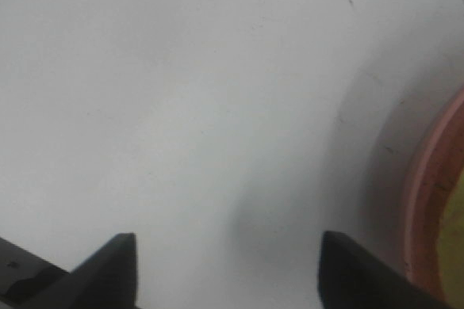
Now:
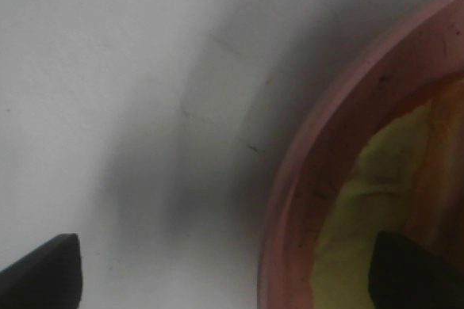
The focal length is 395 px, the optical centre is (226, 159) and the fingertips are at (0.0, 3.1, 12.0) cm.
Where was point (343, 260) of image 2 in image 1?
[462, 229]
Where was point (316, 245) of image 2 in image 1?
[442, 218]
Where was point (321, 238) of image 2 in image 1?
[445, 212]
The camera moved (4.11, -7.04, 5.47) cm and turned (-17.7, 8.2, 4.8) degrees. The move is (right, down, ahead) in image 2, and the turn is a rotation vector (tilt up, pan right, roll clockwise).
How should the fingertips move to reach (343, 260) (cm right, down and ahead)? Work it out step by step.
Same point in image 1: (462, 229)
Lens distortion: small
Without the rotation = (462, 229) rotated by (17.7, -8.2, -4.8) degrees = (390, 89)
Shift in y = 89 − 260 = -171 px
Pixels from centre = 89 − 159 = -70 px
Depth = (focal length × move down − pixels from centre × move ahead) / shift = (395 × (-7.04) − (-70) × 5.47) / (-171) = (-2780.8 − (-382.9)) / (-171) = -2397.9 / (-171) = 14.0 cm
Right of the camera = (x − centre x) × depth / focal length = (343 − 226) × 14.0 / 395 = 4.1 cm
Down from the camera = (y − centre y) × depth / focal length = (260 − 159) × 14.0 / 395 = 3.6 cm
Offset = (right, down, depth) − fingertips = (4.1, 3.6, 14.0) − (0.0, 3.1, 12.0) = (4.1, 0.5, 2.0) cm
Would closing now pinch that exact spot? no
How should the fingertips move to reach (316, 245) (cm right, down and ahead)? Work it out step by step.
Same point in image 1: (442, 218)
Lens distortion: small
Without the rotation = (442, 218) rotated by (17.7, -8.2, -4.8) degrees = (374, 80)
Shift in y = 80 − 245 = -165 px
Pixels from centre = 80 − 159 = -79 px
Depth = (focal length × move down − pixels from centre × move ahead) / shift = (395 × (-7.04) − (-79) × 5.47) / (-165) = (-2780.8 − (-432.13)) / (-165) = -2348.67 / (-165) = 14.2 cm
Right of the camera = (x − centre x) × depth / focal length = (316 − 226) × 14.2 / 395 = 3.2 cm
Down from the camera = (y − centre y) × depth / focal length = (245 − 159) × 14.2 / 395 = 3.1 cm
Offset = (right, down, depth) − fingertips = (3.2, 3.1, 14.2) − (0.0, 3.1, 12.0) = (3.2, 0.0, 2.2) cm
Would closing now pinch that exact spot? no
